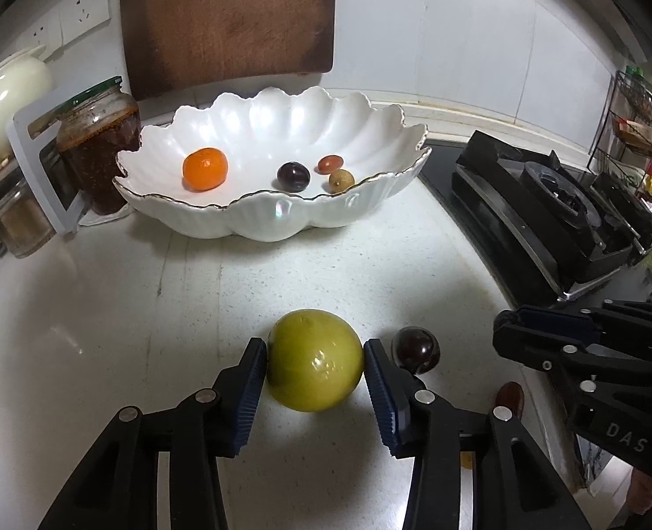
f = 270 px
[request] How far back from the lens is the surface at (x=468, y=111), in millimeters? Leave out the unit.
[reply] 391
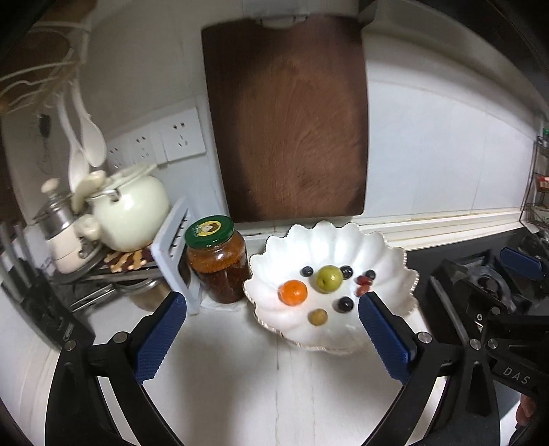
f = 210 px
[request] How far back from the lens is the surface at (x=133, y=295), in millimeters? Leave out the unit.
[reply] 332
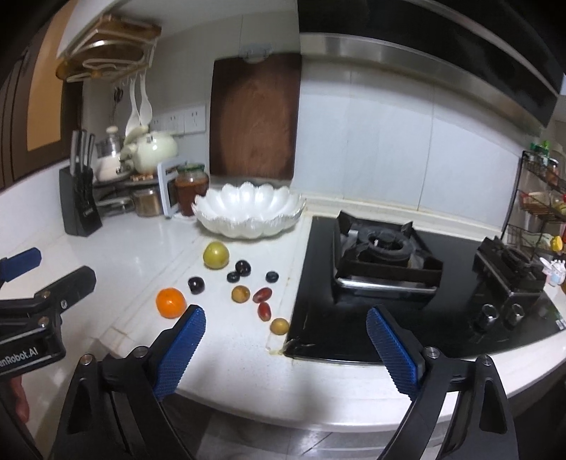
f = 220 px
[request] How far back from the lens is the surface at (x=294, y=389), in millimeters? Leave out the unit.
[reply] 200
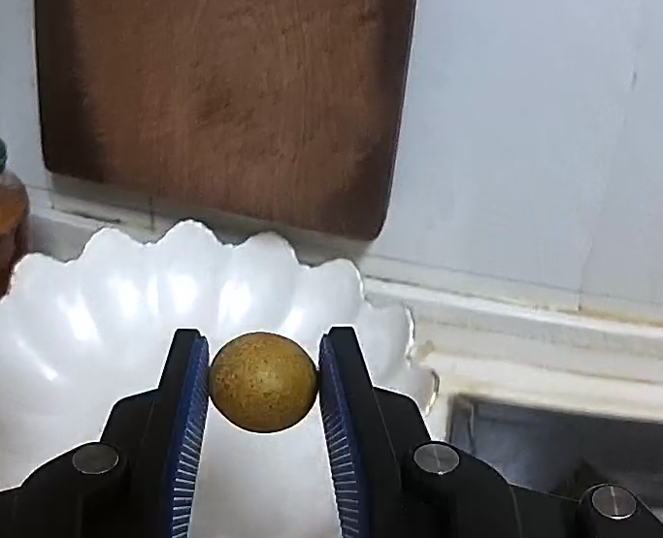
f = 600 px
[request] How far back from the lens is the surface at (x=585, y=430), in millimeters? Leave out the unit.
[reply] 378
